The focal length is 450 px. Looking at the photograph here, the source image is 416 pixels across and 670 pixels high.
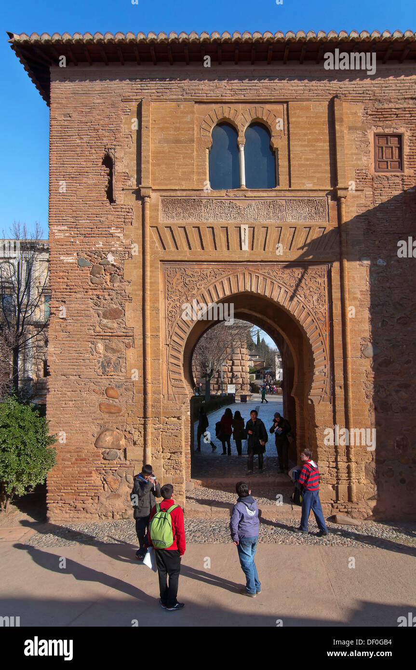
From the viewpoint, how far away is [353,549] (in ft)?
21.4

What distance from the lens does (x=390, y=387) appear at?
317 inches

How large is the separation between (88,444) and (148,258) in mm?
3538

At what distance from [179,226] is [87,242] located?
5.68 feet

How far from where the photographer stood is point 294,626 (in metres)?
4.40

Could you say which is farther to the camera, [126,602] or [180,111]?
[180,111]

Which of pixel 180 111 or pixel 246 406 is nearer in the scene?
pixel 180 111

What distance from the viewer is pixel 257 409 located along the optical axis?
27109mm

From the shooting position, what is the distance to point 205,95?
8.54 meters

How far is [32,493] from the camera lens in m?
9.63

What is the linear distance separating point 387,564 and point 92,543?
4249 millimetres

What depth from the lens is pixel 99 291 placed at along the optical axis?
8.25m

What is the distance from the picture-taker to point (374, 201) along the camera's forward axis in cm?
833

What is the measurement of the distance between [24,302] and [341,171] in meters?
11.4

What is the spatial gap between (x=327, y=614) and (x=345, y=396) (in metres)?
4.01

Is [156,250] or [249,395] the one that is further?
[249,395]

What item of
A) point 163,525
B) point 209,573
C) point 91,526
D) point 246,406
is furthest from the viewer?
point 246,406

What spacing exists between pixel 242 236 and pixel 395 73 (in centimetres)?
426

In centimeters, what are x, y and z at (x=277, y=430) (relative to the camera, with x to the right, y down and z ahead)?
(154, 209, 987)

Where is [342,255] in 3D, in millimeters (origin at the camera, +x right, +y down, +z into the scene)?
(2461, -1451, 8219)

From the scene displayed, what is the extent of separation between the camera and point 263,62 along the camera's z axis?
28.0 feet

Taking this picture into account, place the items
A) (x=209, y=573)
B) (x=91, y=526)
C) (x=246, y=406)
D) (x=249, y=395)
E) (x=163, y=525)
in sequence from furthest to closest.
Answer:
1. (x=249, y=395)
2. (x=246, y=406)
3. (x=91, y=526)
4. (x=209, y=573)
5. (x=163, y=525)

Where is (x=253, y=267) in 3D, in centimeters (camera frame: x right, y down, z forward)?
(84, -126, 833)
